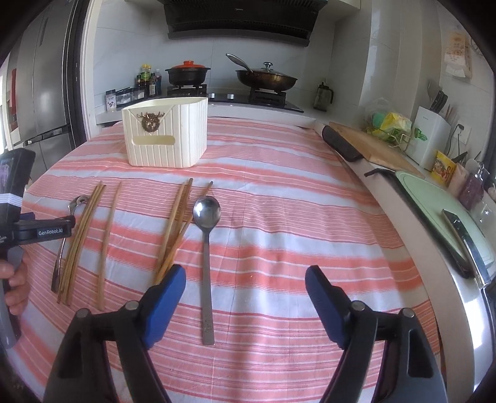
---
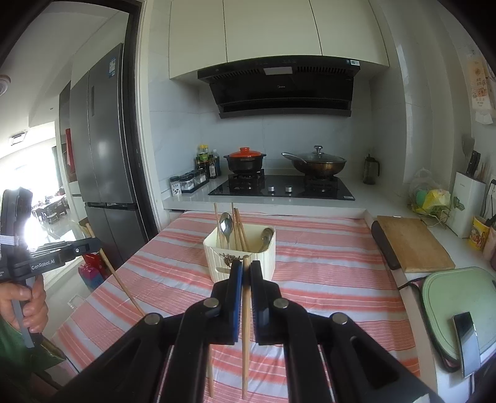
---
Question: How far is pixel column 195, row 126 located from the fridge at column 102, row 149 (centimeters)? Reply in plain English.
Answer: Measured in 3D, the distance from pixel column 195, row 126 to the fridge at column 102, row 149 is 67.7 centimeters.

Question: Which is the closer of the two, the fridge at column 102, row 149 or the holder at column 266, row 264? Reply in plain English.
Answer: For the fridge at column 102, row 149 versus the holder at column 266, row 264, closer to the camera is the holder.

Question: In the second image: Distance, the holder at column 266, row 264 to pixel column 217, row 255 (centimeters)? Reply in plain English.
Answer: Measured point to point, the holder at column 266, row 264 and pixel column 217, row 255 are 11.6 centimeters apart.

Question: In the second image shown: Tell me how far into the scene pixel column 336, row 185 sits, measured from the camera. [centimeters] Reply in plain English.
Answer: The depth of pixel column 336, row 185 is 92.9 centimeters.

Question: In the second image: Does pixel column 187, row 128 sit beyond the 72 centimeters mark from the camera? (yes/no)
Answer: yes

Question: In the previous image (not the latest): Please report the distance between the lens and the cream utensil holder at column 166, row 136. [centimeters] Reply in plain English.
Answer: The cream utensil holder at column 166, row 136 lies at roughly 30.1 centimeters from the camera.

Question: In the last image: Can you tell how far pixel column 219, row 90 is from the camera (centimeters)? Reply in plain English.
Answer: The estimated depth of pixel column 219, row 90 from the camera is 100.9 centimeters.

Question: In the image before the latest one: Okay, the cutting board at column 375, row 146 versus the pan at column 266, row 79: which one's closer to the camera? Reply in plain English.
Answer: Of the cutting board at column 375, row 146 and the pan at column 266, row 79, the lower depth value goes to the cutting board.

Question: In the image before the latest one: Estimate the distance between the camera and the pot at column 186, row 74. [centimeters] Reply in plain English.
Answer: The distance from the camera to the pot at column 186, row 74 is 73.8 centimeters.

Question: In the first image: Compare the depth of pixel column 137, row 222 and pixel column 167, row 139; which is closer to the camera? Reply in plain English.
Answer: In the depth comparison of pixel column 137, row 222 and pixel column 167, row 139, the closer one is pixel column 137, row 222.

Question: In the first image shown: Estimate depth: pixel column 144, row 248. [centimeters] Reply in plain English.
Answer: The depth of pixel column 144, row 248 is 19.7 centimeters.

